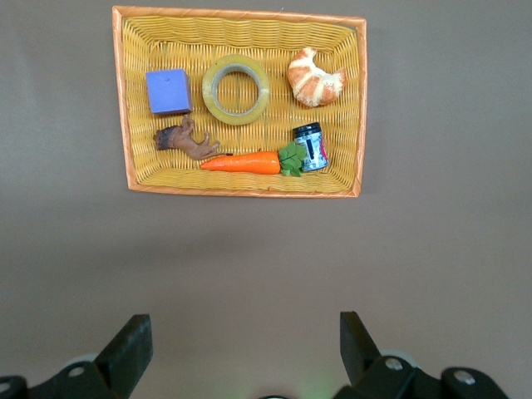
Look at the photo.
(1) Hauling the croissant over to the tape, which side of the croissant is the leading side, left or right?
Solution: left
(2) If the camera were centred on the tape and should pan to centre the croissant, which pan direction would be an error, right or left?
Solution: left
